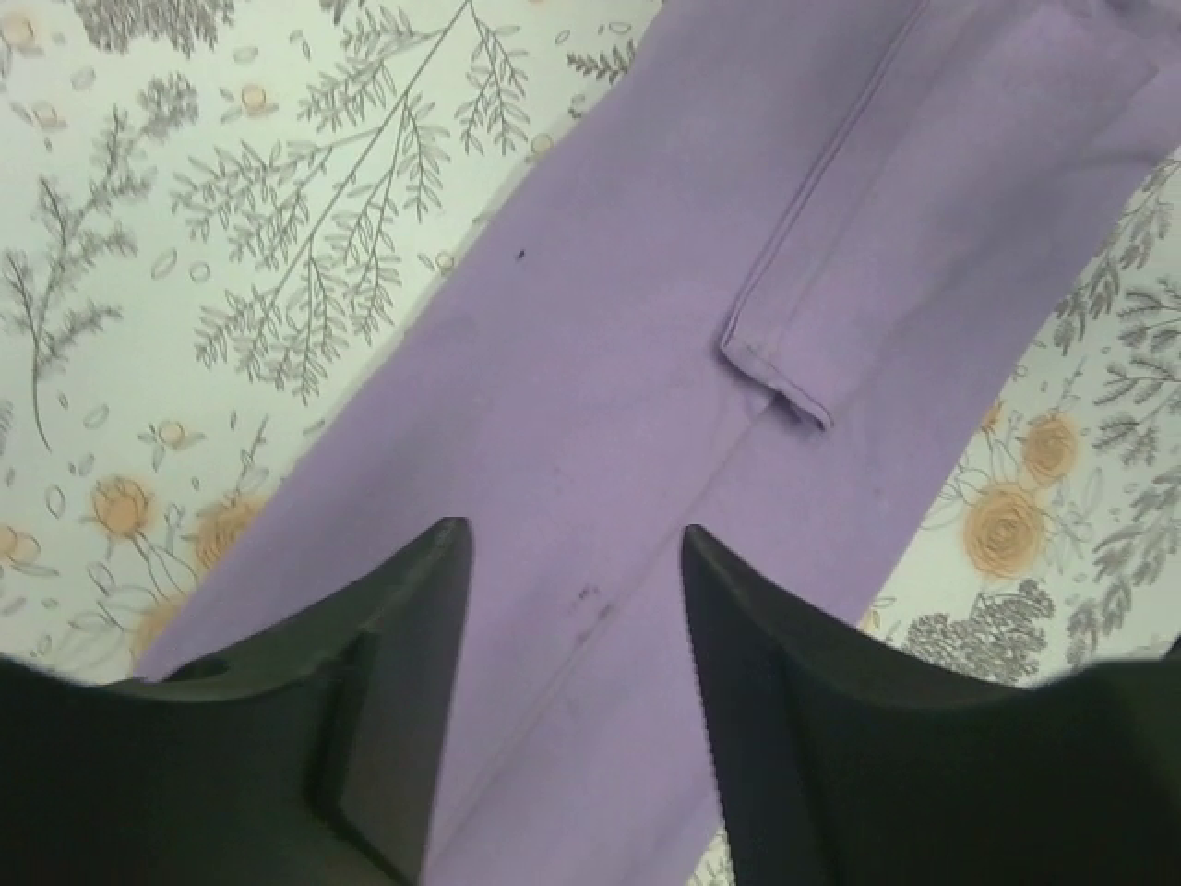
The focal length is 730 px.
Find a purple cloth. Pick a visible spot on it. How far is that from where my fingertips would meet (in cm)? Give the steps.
Where the fingertips would meet: at (569, 537), depth ≈ 14.9 cm
Purple cloth: at (855, 194), depth ≈ 29.0 cm
Ahead = object depth - fingertip depth = 29.0 - 14.9 = 14.1 cm
Right of the fingertips ≈ 11.4 cm
Down from the fingertips ≈ -12.1 cm
Distance = √(ahead² + right² + down²) = √(14.1² + 11.4² + (-12.1)²) = 21.8 cm
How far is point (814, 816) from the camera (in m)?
0.066
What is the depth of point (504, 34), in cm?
26.0
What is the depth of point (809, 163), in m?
0.285
